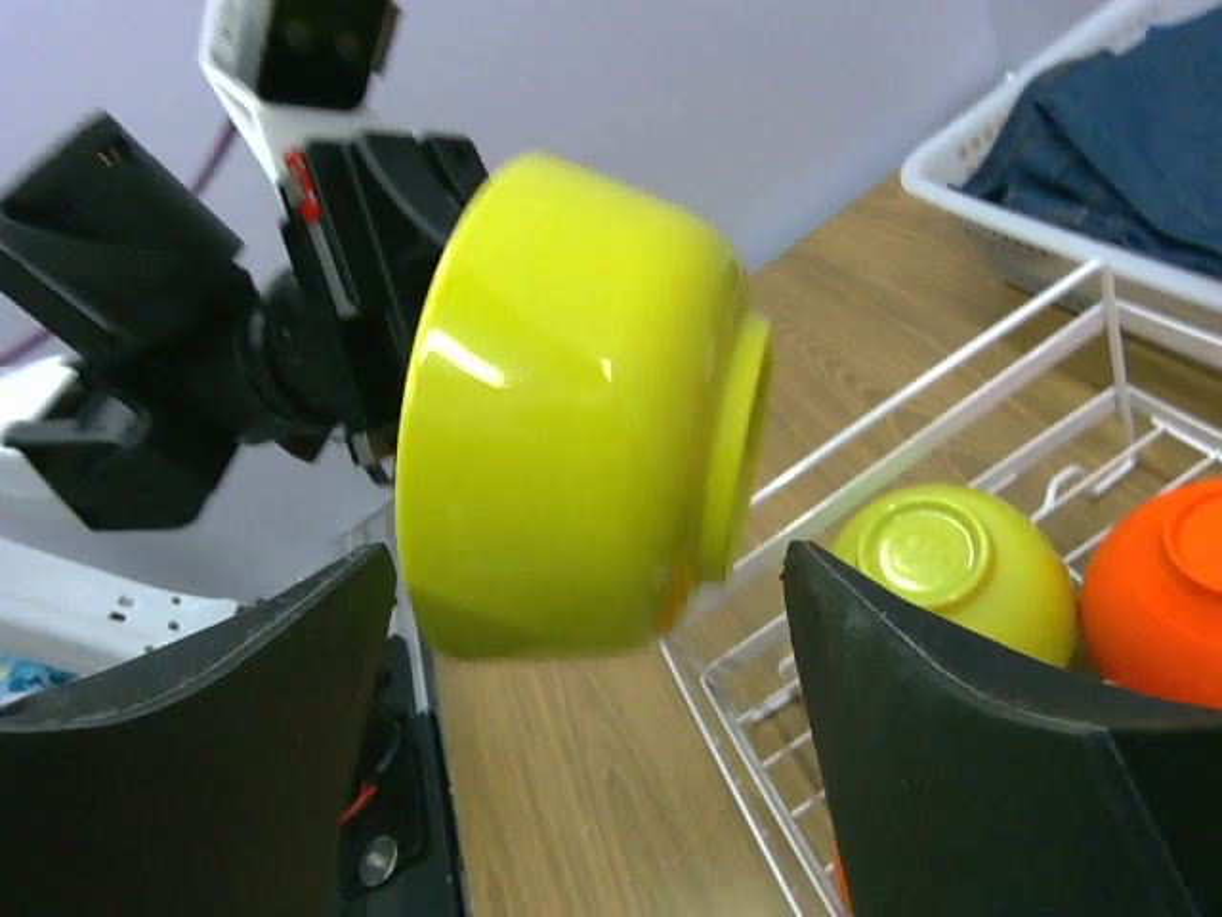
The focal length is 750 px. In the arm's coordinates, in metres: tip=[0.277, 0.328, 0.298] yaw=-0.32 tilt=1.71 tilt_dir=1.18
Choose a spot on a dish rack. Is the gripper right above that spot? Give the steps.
Dish rack: at (1121, 440)
Spot straight below the gripper: (585, 561)
Error right in the picture ≈ 0.180 m
Error up in the picture ≈ 0.217 m
Picture right, in the arm's axes = (cos(yaw), sin(yaw)) = (cos(-0.32), sin(-0.32)) = (0.949, -0.315)
Picture up, in the arm's axes = (-sin(yaw), cos(yaw)) = (0.315, 0.949)
Move = error right × picture right + error up × picture up = 0.180 × (0.949, -0.315) + 0.217 × (0.315, 0.949) = (0.239, 0.149) m
Target = tip + move = (0.277, 0.328) + (0.239, 0.149) = (0.516, 0.477) m
Distance to move = √(0.239² + 0.149²) = 0.282 m
Lined up (within 0.02 m)? 0.282 ≥ 0.02, so no
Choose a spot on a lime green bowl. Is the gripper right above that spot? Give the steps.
Lime green bowl: at (951, 549)
Spot straight below the gripper: (585, 561)
Error right in the picture ≈ 0.070 m
Error up in the picture ≈ 0.105 m
Picture right, in the arm's axes = (cos(yaw), sin(yaw)) = (cos(-0.32), sin(-0.32)) = (0.949, -0.315)
Picture up, in the arm's axes = (-sin(yaw), cos(yaw)) = (0.315, 0.949)
Move = error right × picture right + error up × picture up = 0.070 × (0.949, -0.315) + 0.105 × (0.315, 0.949) = (0.100, 0.078) m
Target = tip + move = (0.277, 0.328) + (0.100, 0.078) = (0.377, 0.406) m
Distance to move = √(0.100² + 0.078²) = 0.127 m
Lined up (within 0.02 m)? 0.127 ≥ 0.02, so no
